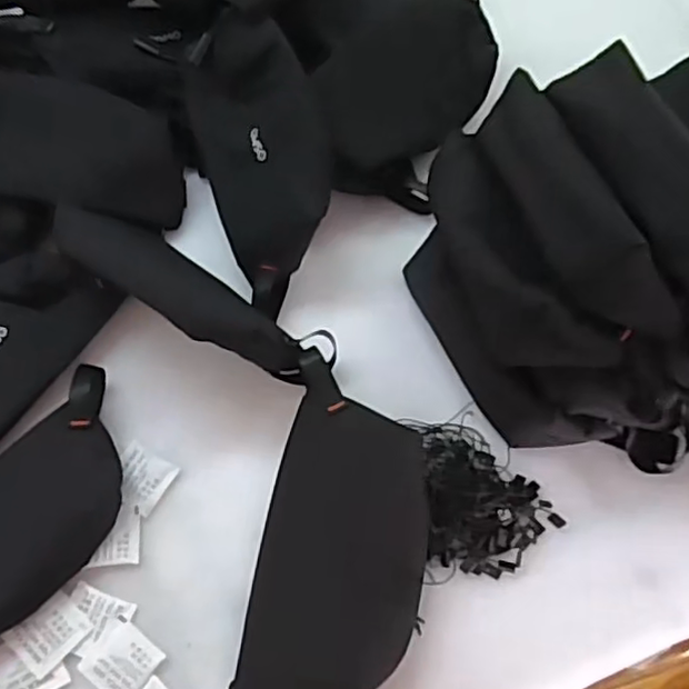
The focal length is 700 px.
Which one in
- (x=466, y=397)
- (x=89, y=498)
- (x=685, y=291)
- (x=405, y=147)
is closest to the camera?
(x=685, y=291)

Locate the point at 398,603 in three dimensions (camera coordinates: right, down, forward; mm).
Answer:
(32, 152, 405)

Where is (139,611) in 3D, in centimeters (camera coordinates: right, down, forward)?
(-12.6, 16.5, 41.5)

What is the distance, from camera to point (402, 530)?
41.9 cm

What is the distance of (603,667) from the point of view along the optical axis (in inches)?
16.18

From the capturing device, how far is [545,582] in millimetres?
433

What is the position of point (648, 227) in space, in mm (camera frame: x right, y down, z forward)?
(152, -58, 374)

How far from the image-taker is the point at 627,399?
0.412 metres

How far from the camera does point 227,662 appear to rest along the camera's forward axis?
1.305 ft

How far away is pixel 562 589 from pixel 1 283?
0.434 m

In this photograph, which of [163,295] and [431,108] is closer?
[163,295]

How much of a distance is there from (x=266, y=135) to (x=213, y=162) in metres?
0.049

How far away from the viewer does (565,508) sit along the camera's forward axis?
18.01 inches

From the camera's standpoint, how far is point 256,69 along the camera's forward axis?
0.513m

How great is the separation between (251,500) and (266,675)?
106 millimetres

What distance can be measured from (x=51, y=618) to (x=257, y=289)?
25.8 cm

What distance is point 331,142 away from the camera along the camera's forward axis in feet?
1.628

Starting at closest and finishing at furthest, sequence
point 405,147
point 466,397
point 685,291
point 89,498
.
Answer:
point 685,291 < point 89,498 < point 466,397 < point 405,147

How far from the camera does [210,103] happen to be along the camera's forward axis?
0.528m

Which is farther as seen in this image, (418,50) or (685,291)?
(418,50)

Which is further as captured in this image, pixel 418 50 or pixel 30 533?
pixel 418 50

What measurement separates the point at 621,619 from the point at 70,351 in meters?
0.404

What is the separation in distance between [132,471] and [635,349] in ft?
1.033
